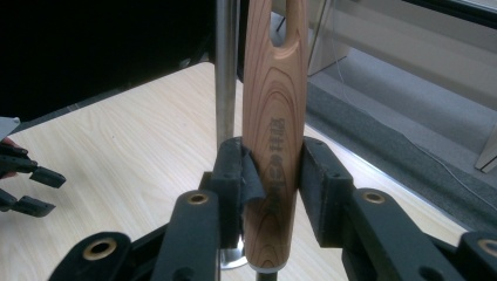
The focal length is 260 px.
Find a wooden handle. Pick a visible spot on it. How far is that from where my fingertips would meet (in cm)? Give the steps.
Where the fingertips would meet: pixel (268, 155), depth ≈ 11.2 cm
Wooden handle: pixel (276, 135), depth ≈ 8.9 cm
Forward = object depth − fingertip depth = 8.9 − 11.2 = -2.3 cm
Right of the fingertips ≈ 0.1 cm
Down from the fingertips ≈ -0.8 cm
Total distance = √(forward² + right² + down²) = √((-2.3)² + 0.1² + (-0.8)²) = 2.4 cm
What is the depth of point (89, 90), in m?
1.256
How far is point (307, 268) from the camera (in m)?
0.366
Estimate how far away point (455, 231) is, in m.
0.423
